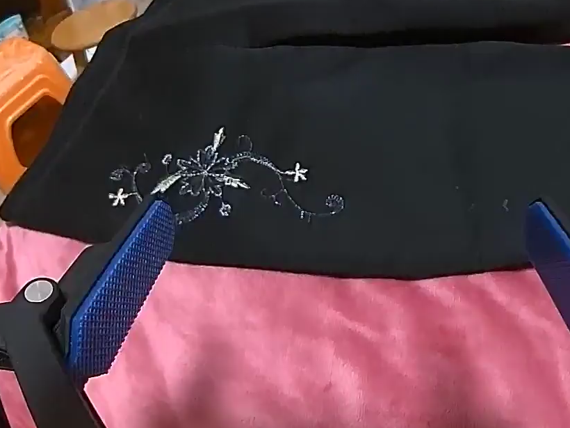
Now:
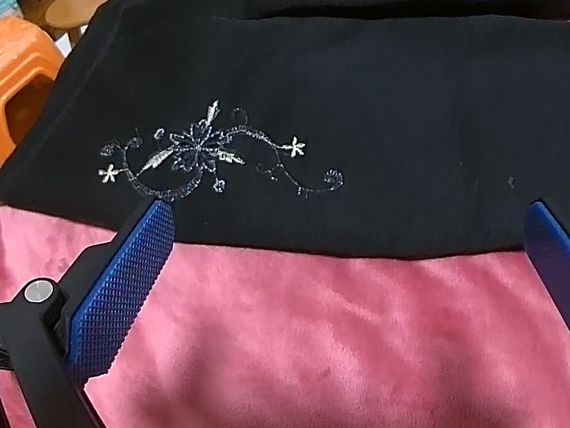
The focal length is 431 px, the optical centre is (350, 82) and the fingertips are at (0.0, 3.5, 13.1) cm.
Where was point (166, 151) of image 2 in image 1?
[174, 176]
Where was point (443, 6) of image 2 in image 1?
[441, 34]
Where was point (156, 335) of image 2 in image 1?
[165, 351]
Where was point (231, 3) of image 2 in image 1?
[235, 33]
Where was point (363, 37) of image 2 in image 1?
[364, 65]
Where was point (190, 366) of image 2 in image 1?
[198, 381]
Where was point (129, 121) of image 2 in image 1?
[137, 147]
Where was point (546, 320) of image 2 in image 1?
[539, 336]
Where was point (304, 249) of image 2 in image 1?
[307, 270]
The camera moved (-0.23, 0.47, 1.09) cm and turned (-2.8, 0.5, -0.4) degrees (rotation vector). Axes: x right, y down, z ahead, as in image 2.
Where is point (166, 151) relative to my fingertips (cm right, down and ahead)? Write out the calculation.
Match in image 1: (174, 176)
Lens distortion: too large to triangulate
Estimated depth ≈ 24.7 cm
Right of the camera ≈ -11.4 cm
Down from the camera ≈ 4.3 cm
Offset = (right, down, depth) - fingertips = (-11.4, 4.3, 24.7) - (0.0, 3.5, 13.1) = (-11.4, 0.8, 11.6) cm
Would closing now pinch that exact spot? no
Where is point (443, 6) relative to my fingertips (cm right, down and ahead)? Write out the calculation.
Match in image 1: (441, 34)
Lens distortion: small
With the camera's turn undone = (441, 34) rotated by (2.8, -0.5, 0.4) degrees = (438, 13)
Shift in y = 13 - 6 = 7 px, too small to triangulate
Estimated depth ≈ 33.8 cm
Right of the camera ≈ 7.5 cm
Down from the camera ≈ -6.1 cm
Offset = (right, down, depth) - fingertips = (7.5, -6.1, 33.8) - (0.0, 3.5, 13.1) = (7.5, -9.6, 20.7) cm
Would closing now pinch that exact spot? no
